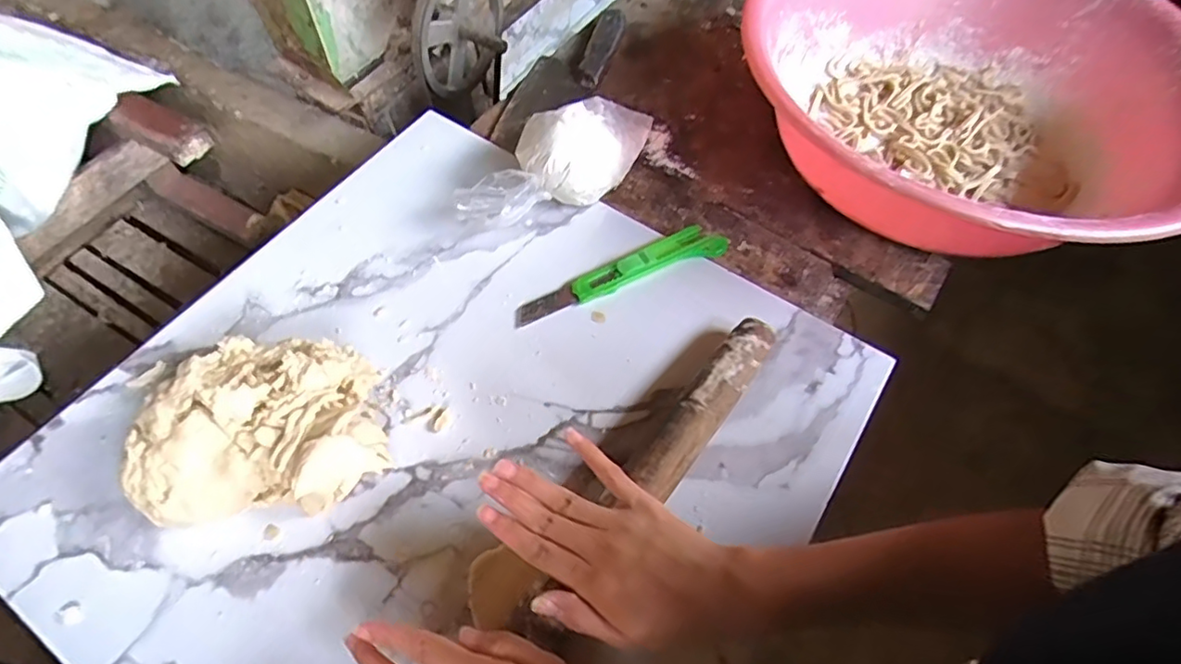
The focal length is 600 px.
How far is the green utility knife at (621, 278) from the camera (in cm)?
50.8
